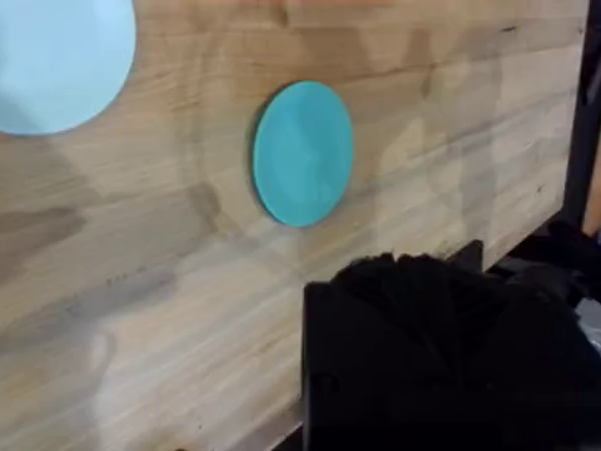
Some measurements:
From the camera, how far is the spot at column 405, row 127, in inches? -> 18.8 in
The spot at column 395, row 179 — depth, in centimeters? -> 48.5 cm
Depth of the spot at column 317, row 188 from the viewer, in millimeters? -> 390 mm
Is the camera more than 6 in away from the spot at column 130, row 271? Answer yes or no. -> Yes
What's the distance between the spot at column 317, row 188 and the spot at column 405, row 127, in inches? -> 5.8 in
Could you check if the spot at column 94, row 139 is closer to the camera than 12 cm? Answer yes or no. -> No
